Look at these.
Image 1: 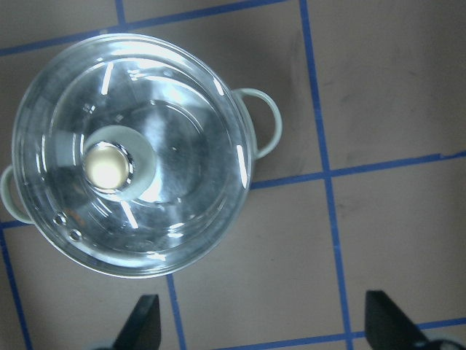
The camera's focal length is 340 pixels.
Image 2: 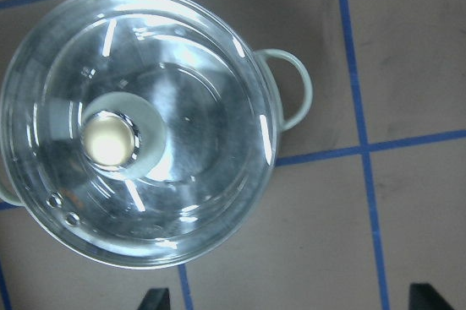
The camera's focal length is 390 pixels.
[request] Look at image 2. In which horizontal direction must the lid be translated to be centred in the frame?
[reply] Right.
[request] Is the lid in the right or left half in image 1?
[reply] Left.
